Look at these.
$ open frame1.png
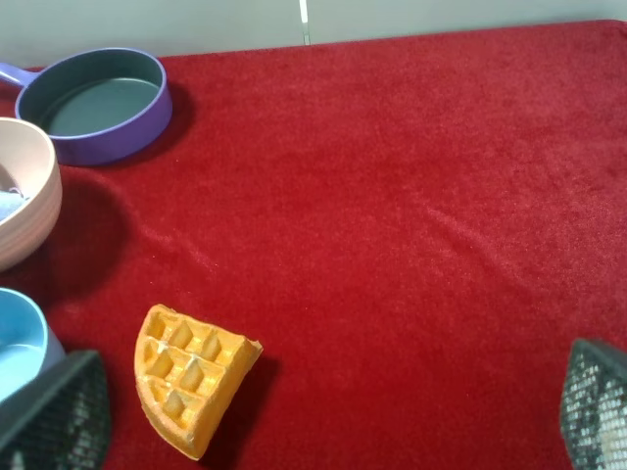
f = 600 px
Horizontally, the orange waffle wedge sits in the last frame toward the left.
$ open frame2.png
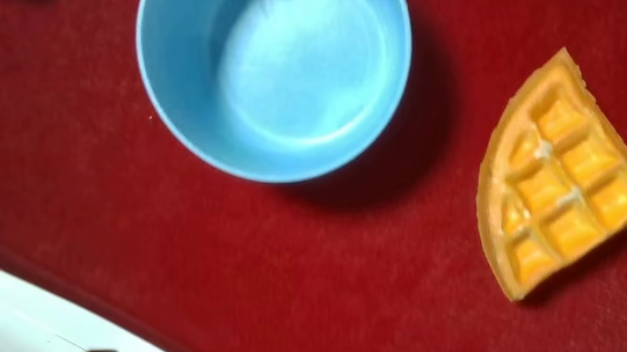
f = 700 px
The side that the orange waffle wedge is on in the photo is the right.
